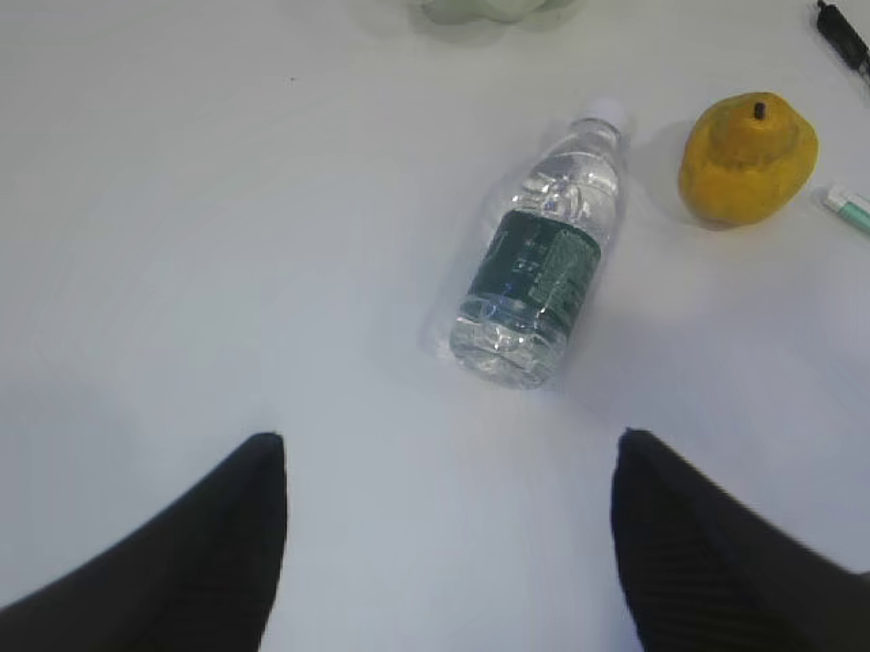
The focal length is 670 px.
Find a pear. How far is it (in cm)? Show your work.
Location: (748, 159)
Edge pixels: (691, 212), (795, 108)
Size in the image = sqrt((795 - 691)^2 + (212 - 108)^2) = 147 px
Physical size: about 7.7 cm
Distance = focal length * physical size / size in the image = 670 * 7.7 / 147 = 35.1 cm
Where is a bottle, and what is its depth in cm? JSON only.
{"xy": [537, 260], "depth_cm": 34.4}
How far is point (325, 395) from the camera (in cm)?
38.8
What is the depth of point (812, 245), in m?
0.395
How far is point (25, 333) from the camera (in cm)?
42.2
